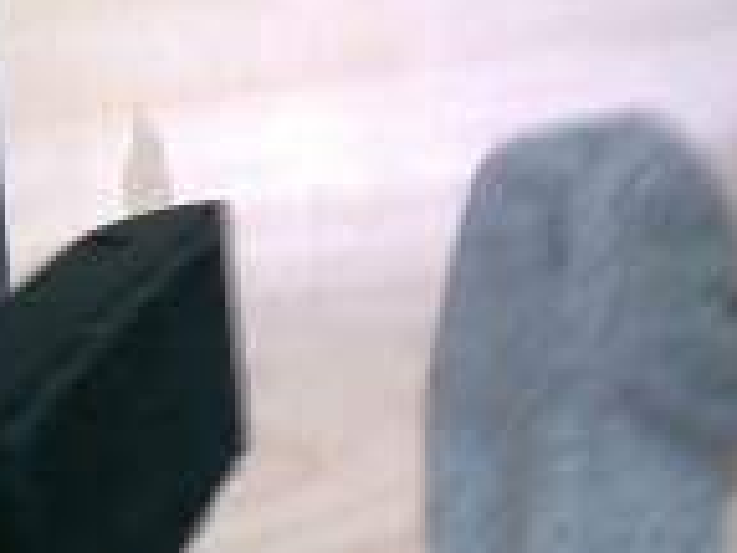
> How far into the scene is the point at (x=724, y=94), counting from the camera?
237mm
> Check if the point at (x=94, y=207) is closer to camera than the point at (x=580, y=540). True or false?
false
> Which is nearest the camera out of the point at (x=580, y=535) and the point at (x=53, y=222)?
the point at (x=580, y=535)
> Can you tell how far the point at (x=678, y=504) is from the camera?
214mm
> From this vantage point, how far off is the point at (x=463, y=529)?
222mm
